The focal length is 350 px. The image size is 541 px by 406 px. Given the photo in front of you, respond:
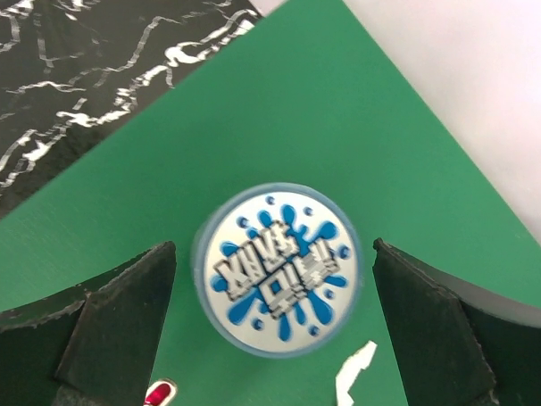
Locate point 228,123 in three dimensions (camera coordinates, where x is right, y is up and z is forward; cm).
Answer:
(-2.4, 4.5, 19.8)

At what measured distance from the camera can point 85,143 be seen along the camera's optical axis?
26.8 cm

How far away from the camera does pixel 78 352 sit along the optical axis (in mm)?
79

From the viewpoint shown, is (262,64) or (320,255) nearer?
(320,255)

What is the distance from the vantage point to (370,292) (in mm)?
208

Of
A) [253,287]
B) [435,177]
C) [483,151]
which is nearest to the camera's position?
[253,287]

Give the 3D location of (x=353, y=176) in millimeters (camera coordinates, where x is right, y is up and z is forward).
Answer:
(50, 16, 213)

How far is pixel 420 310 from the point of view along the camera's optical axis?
0.10 meters

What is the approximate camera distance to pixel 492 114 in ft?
0.84

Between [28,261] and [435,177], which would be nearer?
[28,261]

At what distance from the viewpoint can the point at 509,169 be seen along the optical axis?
0.914 feet

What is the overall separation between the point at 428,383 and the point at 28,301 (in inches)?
6.91

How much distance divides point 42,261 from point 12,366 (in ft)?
0.42

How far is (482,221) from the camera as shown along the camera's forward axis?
9.18 inches

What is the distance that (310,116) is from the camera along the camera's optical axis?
211mm

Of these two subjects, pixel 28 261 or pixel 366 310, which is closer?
pixel 28 261

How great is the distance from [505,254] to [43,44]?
374 mm

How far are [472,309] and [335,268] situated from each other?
0.07 meters

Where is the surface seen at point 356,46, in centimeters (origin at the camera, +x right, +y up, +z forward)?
(5.6, 10.2, 22.6)

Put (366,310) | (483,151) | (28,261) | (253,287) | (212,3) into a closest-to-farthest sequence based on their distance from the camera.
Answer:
(253,287) → (28,261) → (366,310) → (483,151) → (212,3)

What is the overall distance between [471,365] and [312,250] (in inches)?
2.81

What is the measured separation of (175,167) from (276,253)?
8.5cm

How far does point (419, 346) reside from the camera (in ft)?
0.34
